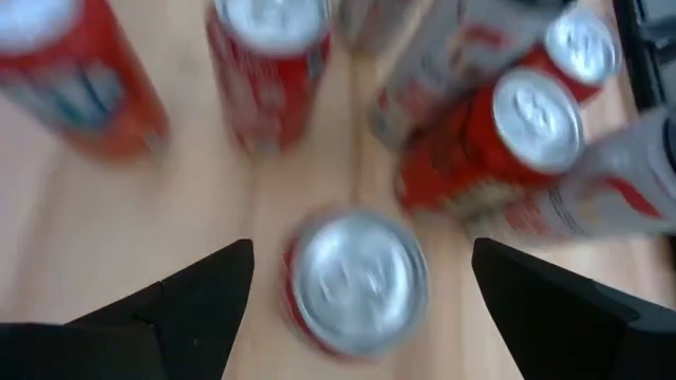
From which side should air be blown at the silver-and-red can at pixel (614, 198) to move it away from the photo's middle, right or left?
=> Left.
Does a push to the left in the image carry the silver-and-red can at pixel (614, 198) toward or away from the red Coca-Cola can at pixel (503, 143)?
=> Toward.
